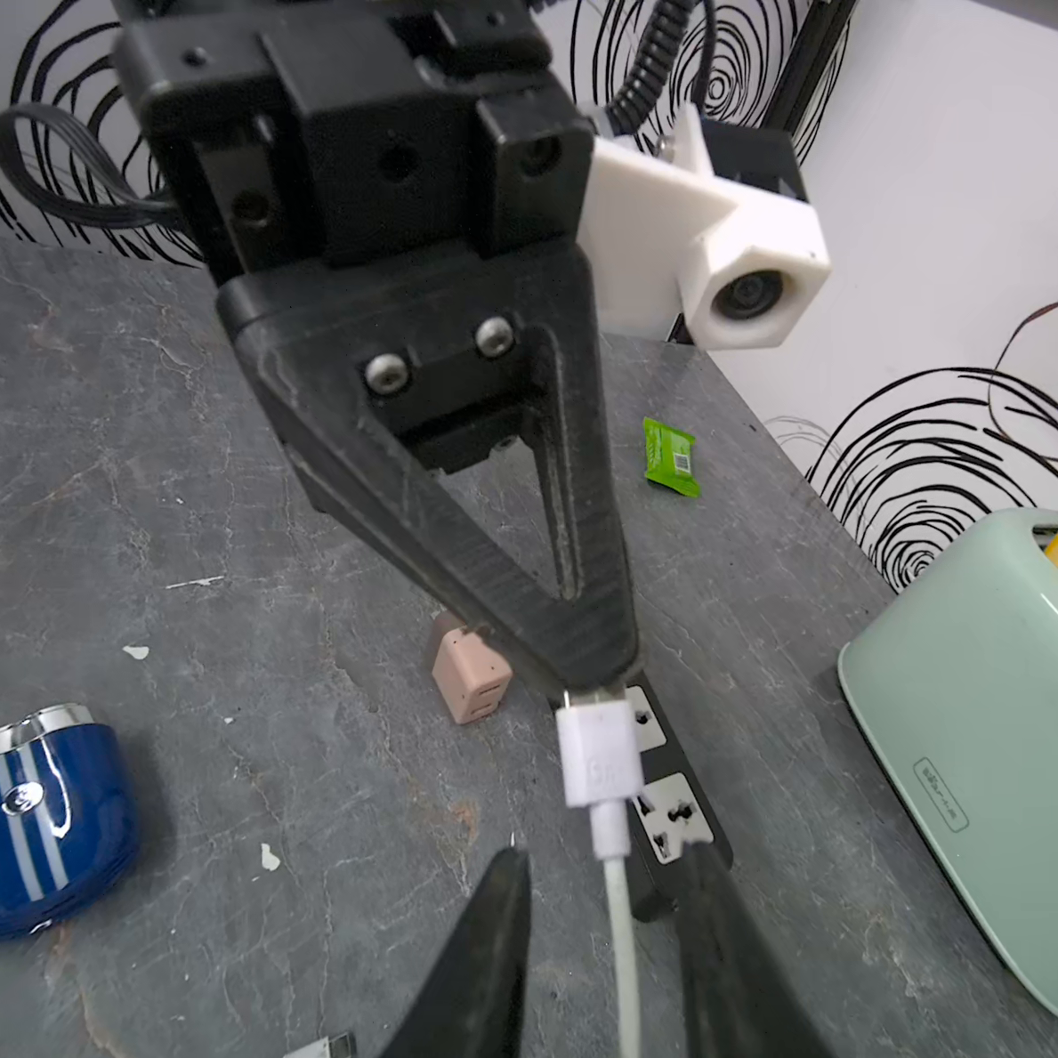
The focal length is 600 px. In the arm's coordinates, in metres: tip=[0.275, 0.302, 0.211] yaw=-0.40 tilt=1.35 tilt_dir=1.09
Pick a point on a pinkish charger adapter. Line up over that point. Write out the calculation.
Pinkish charger adapter: pixel (467, 679)
Where the gripper would land: below the image
Offset right in the image ≈ -0.019 m
Offset up in the image ≈ 0.142 m
Image right, in the arm's axes = (cos(yaw), sin(yaw)) = (cos(-0.40), sin(-0.40)) = (0.921, -0.389)
Image up, in the arm's axes = (-sin(yaw), cos(yaw)) = (0.389, 0.921)
Move = offset right × image right + offset up × image up = -0.019 × (0.921, -0.389) + 0.142 × (0.389, 0.921) = (0.038, 0.138) m
New position = tip + move = (0.275, 0.302) + (0.038, 0.138) = (0.313, 0.440) m
Distance to move = √(0.038² + 0.138²) = 0.143 m
Lined up before moving (within 0.02 m)? 0.143 ≥ 0.02, so no
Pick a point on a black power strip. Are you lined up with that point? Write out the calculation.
Black power strip: pixel (669, 803)
Where the gripper would land: below the image
Offset right in the image ≈ 0.092 m
Offset up in the image ≈ 0.106 m
Image right, in the arm's axes = (cos(yaw), sin(yaw)) = (cos(-0.40), sin(-0.40)) = (0.921, -0.389)
Image up, in the arm's axes = (-sin(yaw), cos(yaw)) = (0.389, 0.921)
Move = offset right × image right + offset up × image up = 0.092 × (0.921, -0.389) + 0.106 × (0.389, 0.921) = (0.126, 0.062) m
New position = tip + move = (0.275, 0.302) + (0.126, 0.062) = (0.401, 0.364) m
Distance to move = √(0.126² + 0.062²) = 0.140 m
Lined up (within 0.02 m)? 0.140 ≥ 0.02, so no
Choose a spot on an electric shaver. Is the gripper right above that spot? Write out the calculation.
Electric shaver: pixel (22, 824)
Where the gripper would land: below the image
Offset right in the image ≈ -0.157 m
Offset up in the image ≈ 0.054 m
Image right, in the arm's axes = (cos(yaw), sin(yaw)) = (cos(-0.40), sin(-0.40)) = (0.921, -0.389)
Image up, in the arm's axes = (-sin(yaw), cos(yaw)) = (0.389, 0.921)
Move = offset right × image right + offset up × image up = -0.157 × (0.921, -0.389) + 0.054 × (0.389, 0.921) = (-0.124, 0.111) m
New position = tip + move = (0.275, 0.302) + (-0.124, 0.111) = (0.151, 0.413) m
Distance to move = √((-0.124)² + 0.111²) = 0.166 m
Lined up (within 0.02 m)? 0.166 ≥ 0.02, so no
